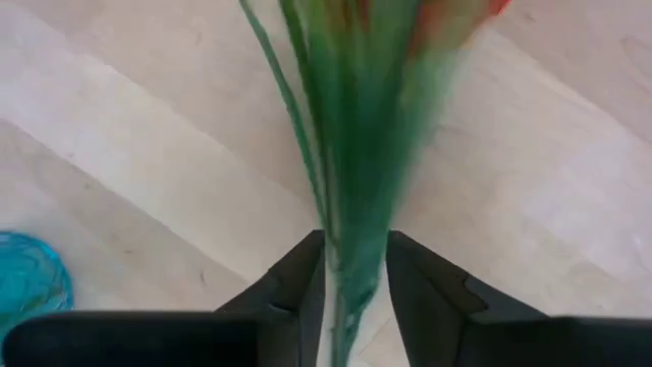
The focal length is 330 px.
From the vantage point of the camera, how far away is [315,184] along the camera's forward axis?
5.19 inches

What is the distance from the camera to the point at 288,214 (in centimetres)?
13.6

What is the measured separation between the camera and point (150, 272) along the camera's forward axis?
148mm

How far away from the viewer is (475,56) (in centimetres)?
11.8

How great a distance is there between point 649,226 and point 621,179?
0.073ft

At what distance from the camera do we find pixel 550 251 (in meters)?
0.130

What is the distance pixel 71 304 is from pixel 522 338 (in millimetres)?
185

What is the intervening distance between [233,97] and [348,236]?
7.1 centimetres

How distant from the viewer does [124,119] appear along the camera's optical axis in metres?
0.134

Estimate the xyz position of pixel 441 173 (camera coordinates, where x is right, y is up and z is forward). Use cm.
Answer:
(4.4, 0.5, 12.8)

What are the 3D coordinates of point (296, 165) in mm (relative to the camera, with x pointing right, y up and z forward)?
(-12, 8, 132)

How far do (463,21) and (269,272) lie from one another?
10.8cm

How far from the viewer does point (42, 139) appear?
0.457 feet

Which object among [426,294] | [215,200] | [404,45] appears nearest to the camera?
[426,294]

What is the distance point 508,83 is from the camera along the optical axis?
0.390 ft

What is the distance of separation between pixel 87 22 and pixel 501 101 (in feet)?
0.533

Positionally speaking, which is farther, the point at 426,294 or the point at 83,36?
the point at 83,36

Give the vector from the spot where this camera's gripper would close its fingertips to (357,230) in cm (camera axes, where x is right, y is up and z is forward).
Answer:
(0.1, 0.0, 2.3)

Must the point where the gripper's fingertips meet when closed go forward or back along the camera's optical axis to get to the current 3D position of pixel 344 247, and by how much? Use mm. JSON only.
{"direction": "forward", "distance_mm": 24}

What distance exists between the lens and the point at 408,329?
0.275 ft

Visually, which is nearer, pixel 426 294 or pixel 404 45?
pixel 426 294

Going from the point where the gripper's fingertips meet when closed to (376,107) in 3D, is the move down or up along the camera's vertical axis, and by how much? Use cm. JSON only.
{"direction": "up", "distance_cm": 4.7}

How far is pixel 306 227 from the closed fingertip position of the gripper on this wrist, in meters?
0.034

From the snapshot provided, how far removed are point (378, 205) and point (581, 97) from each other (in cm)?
8.3

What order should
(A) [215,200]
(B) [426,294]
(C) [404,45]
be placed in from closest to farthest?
(B) [426,294] < (C) [404,45] < (A) [215,200]

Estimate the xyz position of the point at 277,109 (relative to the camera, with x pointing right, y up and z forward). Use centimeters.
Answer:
(-1.9, 3.0, 12.8)
